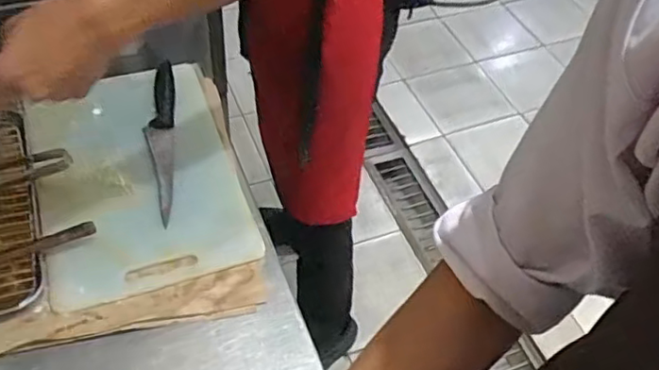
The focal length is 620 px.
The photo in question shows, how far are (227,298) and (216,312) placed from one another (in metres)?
0.019

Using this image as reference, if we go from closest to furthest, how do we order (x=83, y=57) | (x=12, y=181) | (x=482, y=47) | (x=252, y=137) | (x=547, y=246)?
(x=547, y=246) → (x=83, y=57) → (x=12, y=181) → (x=252, y=137) → (x=482, y=47)

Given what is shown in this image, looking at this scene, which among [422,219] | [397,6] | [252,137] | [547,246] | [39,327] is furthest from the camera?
[252,137]

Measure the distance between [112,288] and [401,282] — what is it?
114.0 cm

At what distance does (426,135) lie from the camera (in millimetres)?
2045

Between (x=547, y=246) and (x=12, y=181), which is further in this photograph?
(x=12, y=181)

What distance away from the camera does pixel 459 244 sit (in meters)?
0.428

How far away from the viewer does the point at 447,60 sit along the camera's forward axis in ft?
7.549

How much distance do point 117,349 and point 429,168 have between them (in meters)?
1.460

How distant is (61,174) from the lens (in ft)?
2.360

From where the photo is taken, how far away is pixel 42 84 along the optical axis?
0.511 m

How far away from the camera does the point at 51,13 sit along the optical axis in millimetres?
493

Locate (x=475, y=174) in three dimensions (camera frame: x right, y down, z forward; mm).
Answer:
(456, -34, 1934)

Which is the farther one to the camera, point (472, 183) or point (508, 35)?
point (508, 35)

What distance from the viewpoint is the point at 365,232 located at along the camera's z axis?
1781 mm

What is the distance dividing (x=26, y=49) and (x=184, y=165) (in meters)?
0.288

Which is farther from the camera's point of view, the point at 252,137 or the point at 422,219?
the point at 252,137

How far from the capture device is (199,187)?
74.7 cm

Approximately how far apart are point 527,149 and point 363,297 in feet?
4.261

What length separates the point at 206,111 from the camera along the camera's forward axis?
0.836 meters

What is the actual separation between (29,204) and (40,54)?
268 mm

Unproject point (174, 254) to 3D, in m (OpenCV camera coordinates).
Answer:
(-0.172, 0.077, 0.686)

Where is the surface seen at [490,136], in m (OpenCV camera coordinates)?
(0.530, -0.160, 2.035)
